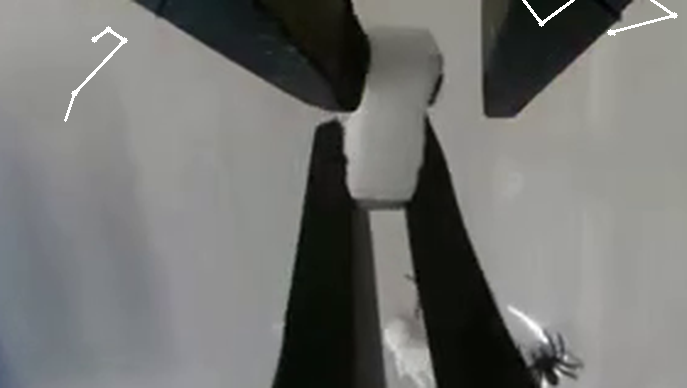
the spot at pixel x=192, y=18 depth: 0.081 m
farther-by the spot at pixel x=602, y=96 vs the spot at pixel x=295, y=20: 0.228 m
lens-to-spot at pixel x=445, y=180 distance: 0.129 m
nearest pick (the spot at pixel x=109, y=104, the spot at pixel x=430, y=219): the spot at pixel x=430, y=219
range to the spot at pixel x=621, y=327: 0.353 m
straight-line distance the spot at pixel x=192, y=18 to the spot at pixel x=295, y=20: 0.012 m
